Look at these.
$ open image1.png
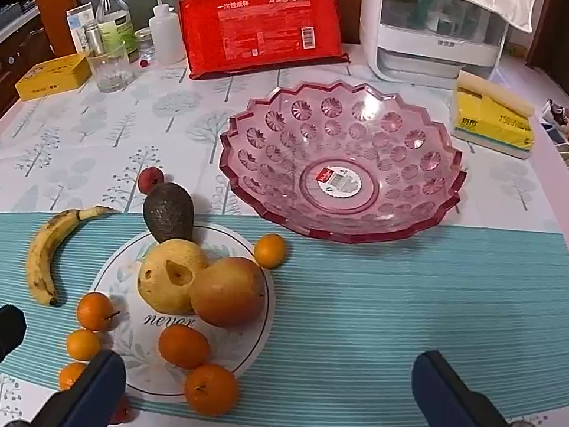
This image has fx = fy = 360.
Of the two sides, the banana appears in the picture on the left.
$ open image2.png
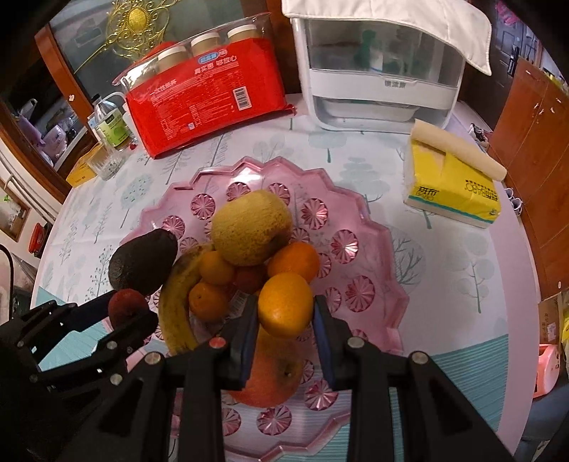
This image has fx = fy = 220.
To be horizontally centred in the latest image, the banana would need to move right.
